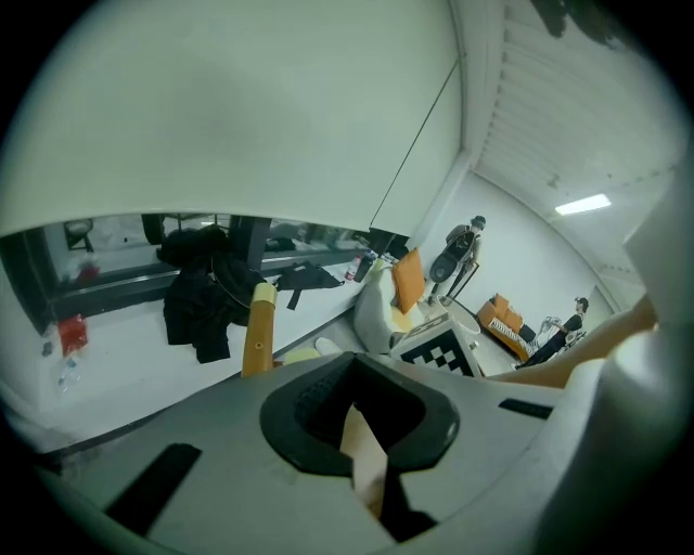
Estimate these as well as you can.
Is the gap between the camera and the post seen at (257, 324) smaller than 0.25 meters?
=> Yes.
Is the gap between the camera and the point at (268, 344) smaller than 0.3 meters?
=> Yes.
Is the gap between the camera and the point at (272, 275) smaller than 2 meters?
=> Yes.
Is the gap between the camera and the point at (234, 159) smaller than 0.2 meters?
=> No.
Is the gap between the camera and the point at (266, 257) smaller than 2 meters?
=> Yes.
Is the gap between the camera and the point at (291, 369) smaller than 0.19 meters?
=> Yes.
